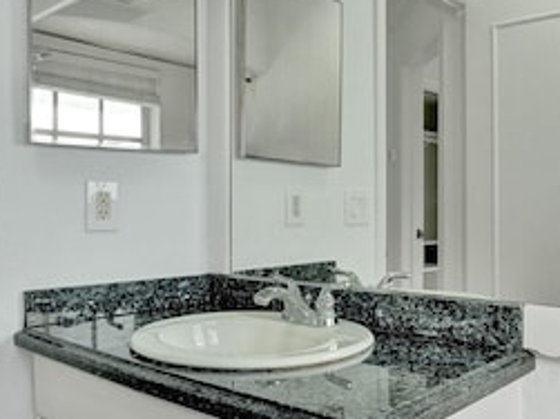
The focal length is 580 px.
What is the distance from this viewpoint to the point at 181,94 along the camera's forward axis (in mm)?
1696

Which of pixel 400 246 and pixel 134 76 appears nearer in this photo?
pixel 400 246

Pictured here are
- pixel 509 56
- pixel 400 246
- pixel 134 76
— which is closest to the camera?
pixel 509 56

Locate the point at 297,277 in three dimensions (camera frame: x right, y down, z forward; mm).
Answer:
(61, 184, 1590)

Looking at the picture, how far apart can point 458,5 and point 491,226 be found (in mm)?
465

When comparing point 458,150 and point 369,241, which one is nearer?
point 458,150

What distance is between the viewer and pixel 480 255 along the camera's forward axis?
1.14 metres

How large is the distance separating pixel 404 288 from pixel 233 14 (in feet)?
3.11

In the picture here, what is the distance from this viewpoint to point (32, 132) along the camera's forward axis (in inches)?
57.8

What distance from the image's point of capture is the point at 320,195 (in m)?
1.58

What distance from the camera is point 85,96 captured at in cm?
154

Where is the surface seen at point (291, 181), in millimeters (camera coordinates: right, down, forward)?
(45, -77, 1653)

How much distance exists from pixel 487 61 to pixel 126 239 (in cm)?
104

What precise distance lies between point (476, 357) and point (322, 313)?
373 millimetres

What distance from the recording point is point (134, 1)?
63.9 inches

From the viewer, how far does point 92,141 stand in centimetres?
155

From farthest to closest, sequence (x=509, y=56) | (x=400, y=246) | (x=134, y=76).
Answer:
(x=134, y=76) > (x=400, y=246) > (x=509, y=56)

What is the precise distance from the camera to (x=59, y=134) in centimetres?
150

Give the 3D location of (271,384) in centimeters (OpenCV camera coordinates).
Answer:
(-1, 28, 96)

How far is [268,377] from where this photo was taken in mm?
998

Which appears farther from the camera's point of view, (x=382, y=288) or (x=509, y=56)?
(x=382, y=288)

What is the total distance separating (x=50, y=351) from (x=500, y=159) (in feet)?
3.35

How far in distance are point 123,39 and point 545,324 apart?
4.08 feet
